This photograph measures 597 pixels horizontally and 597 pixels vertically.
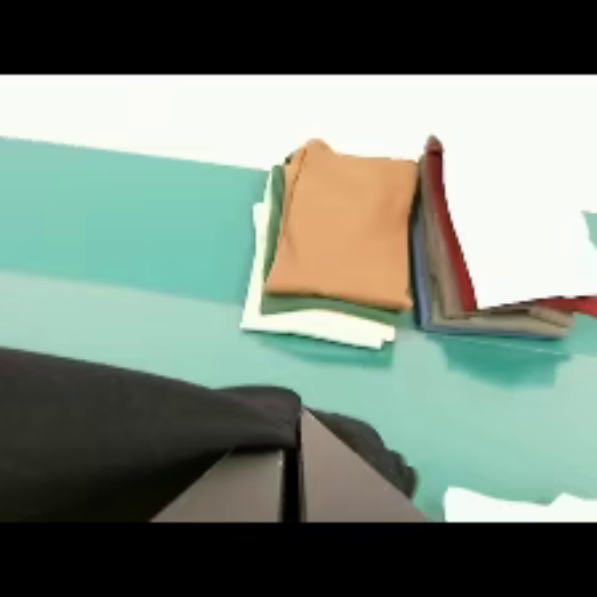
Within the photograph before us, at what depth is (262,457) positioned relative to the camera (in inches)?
5.21

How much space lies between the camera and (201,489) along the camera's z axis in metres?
0.116

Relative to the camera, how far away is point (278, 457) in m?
0.132

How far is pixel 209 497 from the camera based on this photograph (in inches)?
4.45

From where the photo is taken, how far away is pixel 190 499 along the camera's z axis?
11.2cm
